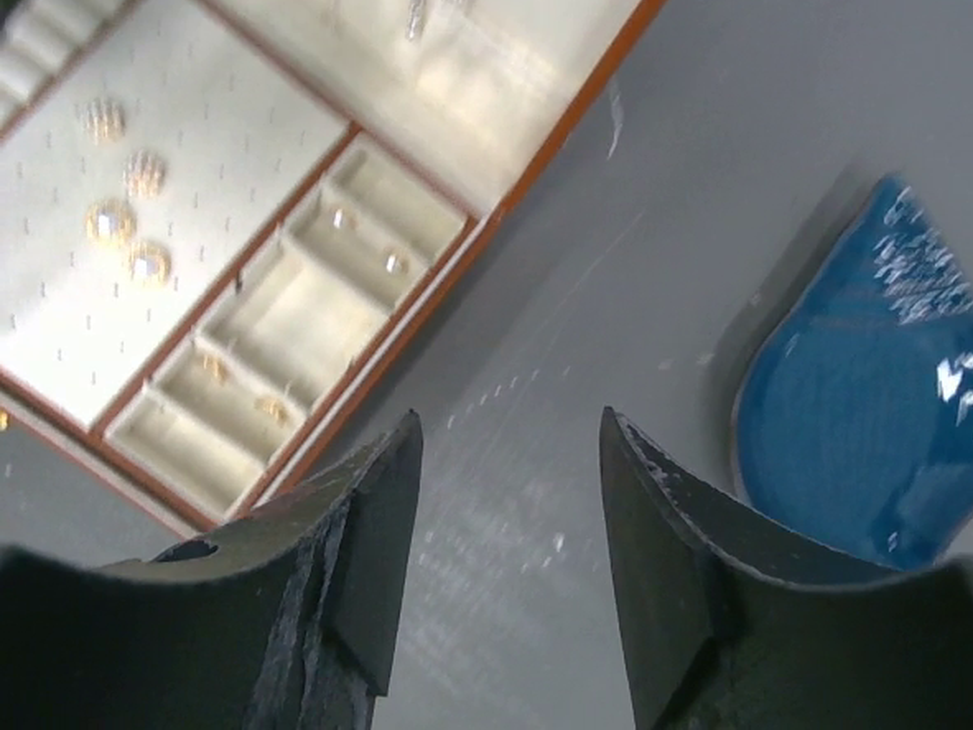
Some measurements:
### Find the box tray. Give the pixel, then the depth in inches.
<249, 285>, 9.9 inches

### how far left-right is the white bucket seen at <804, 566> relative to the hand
I can't see the white bucket here.

